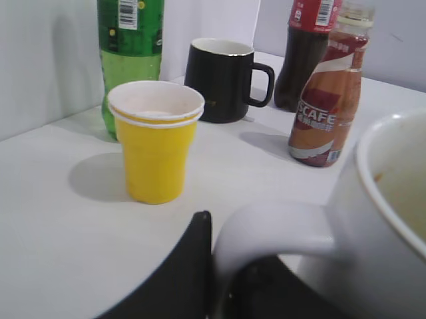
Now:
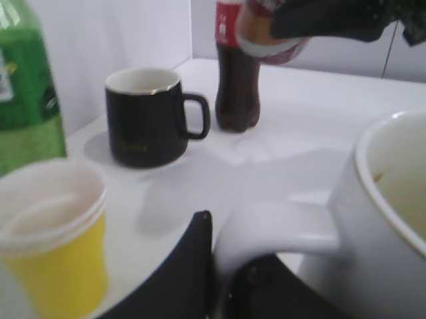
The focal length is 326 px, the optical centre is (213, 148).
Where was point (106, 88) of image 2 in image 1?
[192, 46]
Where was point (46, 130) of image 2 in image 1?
[151, 62]
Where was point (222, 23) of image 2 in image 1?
[299, 9]
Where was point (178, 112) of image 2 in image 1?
[246, 79]
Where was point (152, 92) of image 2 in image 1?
[230, 55]
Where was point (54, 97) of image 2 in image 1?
[161, 39]
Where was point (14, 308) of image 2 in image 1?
[109, 189]
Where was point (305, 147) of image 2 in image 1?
[352, 132]
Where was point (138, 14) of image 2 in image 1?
out of view
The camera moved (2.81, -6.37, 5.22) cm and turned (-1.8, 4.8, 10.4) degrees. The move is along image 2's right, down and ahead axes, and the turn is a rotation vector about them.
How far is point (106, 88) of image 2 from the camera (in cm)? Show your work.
Match in image 1: (192, 46)
Lens distortion: small
Corrected for the turn = (192, 46) rotated by (1.8, -4.8, -10.4) degrees = (145, 42)
Disparity in y = 42 - 88 = -46 px
Pixels from centre = 42 - 148 = -106 px
Depth = (focal length * move down - pixels from centre * move ahead) / disparity = (326 * (-6.37) - (-106) * 5.22) / (-46) = (-2076.62 - (-553.32)) / (-46) = -1523.3 / (-46) = 33.1 cm
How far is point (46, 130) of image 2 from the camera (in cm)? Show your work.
Match in image 1: (151, 62)
Lens distortion: small
Corrected for the turn = (151, 62) rotated by (1.8, -4.8, -10.4) degrees = (106, 65)
Disparity in y = 65 - 130 = -65 px
Pixels from centre = 65 - 148 = -83 px
Depth = (focal length * move down - pixels from centre * move ahead) / disparity = (326 * (-6.37) - (-83) * 5.22) / (-65) = (-2076.62 - (-433.26)) / (-65) = -1643.36 / (-65) = 25.3 cm
